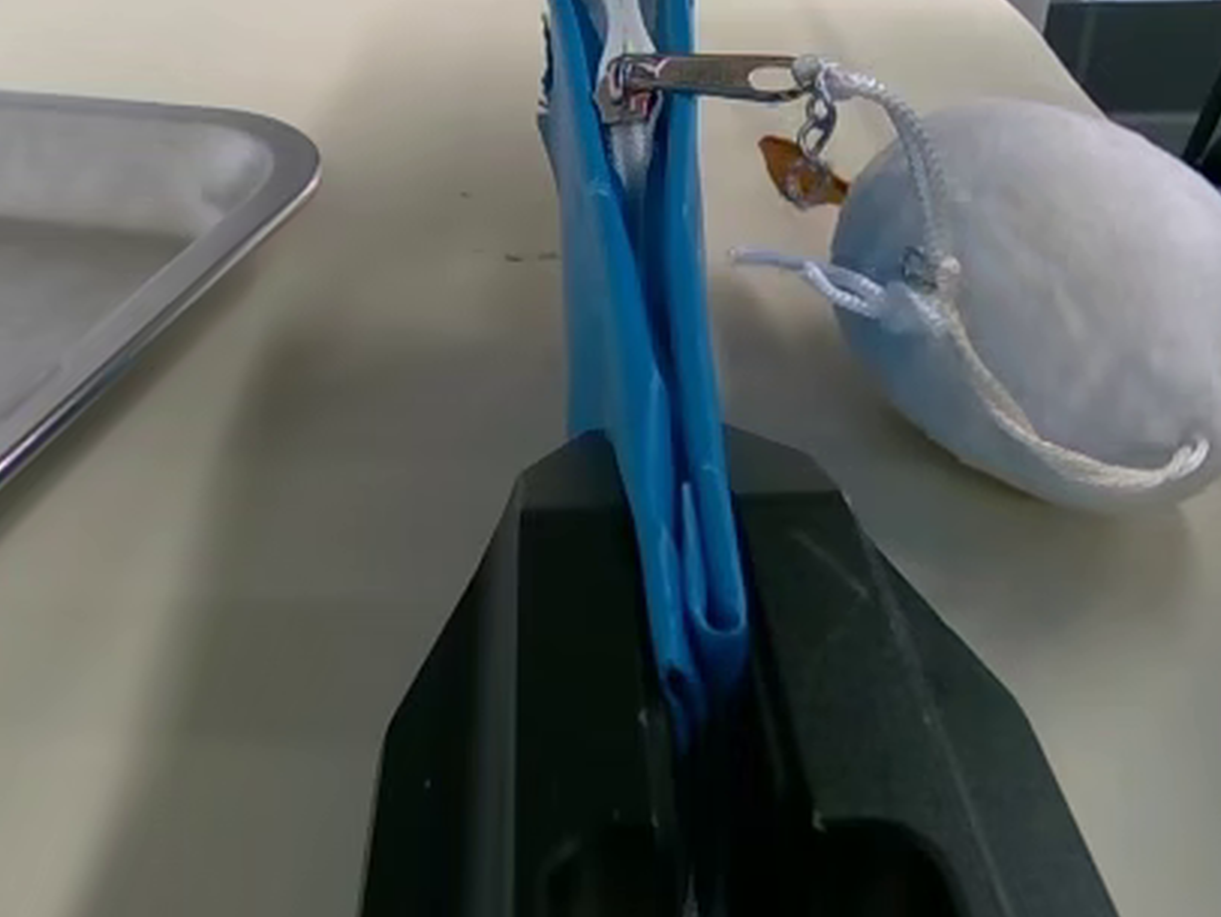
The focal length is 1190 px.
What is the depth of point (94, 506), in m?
0.204
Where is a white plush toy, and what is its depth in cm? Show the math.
Location: (1051, 293)
Edge pixels: (960, 459), (1090, 119)
Span in pixels = sqrt((1090 - 960)**2 + (459 - 119)**2) = 364 px
Real span ~ 5.6 cm
Depth = focal length * real span / span in pixels = 1190 * 5.6 / 364 = 18.3 cm
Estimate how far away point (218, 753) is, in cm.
15.6
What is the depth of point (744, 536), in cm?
7.2
